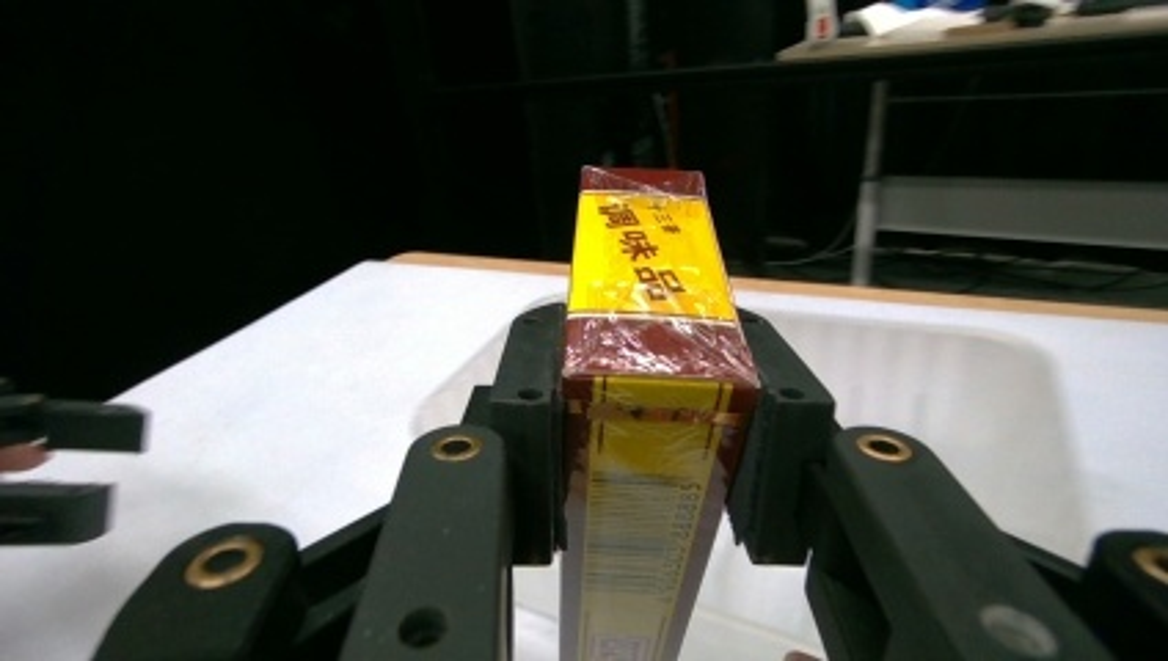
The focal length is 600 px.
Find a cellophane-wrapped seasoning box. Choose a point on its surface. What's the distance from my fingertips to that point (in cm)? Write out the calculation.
Where the fingertips would meet: at (630, 365), depth ≈ 11.2 cm
Cellophane-wrapped seasoning box: at (659, 364), depth ≈ 7.8 cm
Ahead = object depth - fingertip depth = 7.8 - 11.2 = -3.4 cm
Right of the fingertips ≈ 0.1 cm
Down from the fingertips ≈ -0.2 cm
Straight-line distance = √(ahead² + right² + down²) = √((-3.4)² + 0.1² + (-0.2)²) = 3.4 cm
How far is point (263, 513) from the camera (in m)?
0.35
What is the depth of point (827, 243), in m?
1.94
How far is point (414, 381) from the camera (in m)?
0.46
